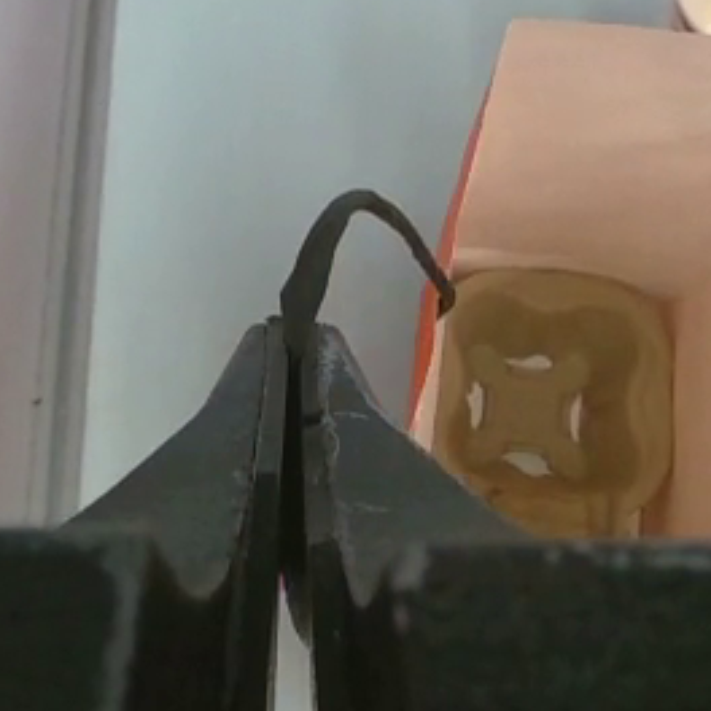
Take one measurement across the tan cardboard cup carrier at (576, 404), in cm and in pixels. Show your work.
Physical size ≈ 9.0 cm
Edge pixels: (441, 394), (672, 412)
Apparent size = √((672 − 441)² + (412 − 394)²) = 232 px
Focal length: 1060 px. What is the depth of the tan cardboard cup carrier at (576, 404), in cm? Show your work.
Distance from the camera = focal length × physical size ÷ apparent size = 1060 × 9.0 ÷ 232 = 41.1 cm
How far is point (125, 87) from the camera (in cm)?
59.0
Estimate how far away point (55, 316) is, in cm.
57.3
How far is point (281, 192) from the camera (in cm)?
55.1
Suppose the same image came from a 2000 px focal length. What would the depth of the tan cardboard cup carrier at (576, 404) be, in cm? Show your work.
Distance from the camera = focal length × physical size ÷ apparent size = 2000 × 9.0 ÷ 232 = 77.6 cm
